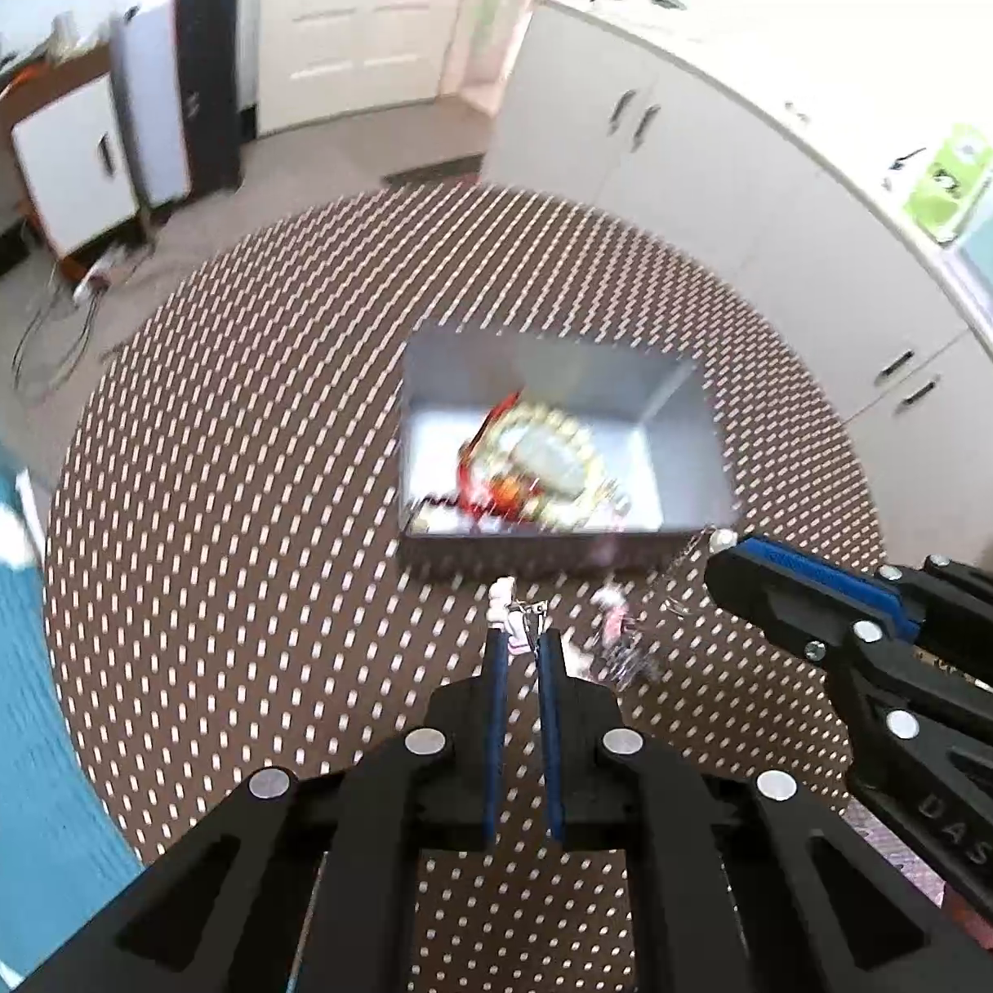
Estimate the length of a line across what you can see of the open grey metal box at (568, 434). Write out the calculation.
Physical span ≈ 14.6 cm
Edge pixels: (568, 338), (568, 574)
Apparent span = 574 − 338 = 236 px
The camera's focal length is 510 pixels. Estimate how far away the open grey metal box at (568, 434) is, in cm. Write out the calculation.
Depth = focal length × physical span / apparent span = 510 × 14.6 / 236 = 31.6 cm
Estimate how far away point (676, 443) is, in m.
0.325
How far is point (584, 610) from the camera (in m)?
0.293
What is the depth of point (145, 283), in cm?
101.6
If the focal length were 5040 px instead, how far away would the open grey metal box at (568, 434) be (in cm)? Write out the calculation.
Depth = focal length × physical span / apparent span = 5040 × 14.6 / 236 = 311.8 cm
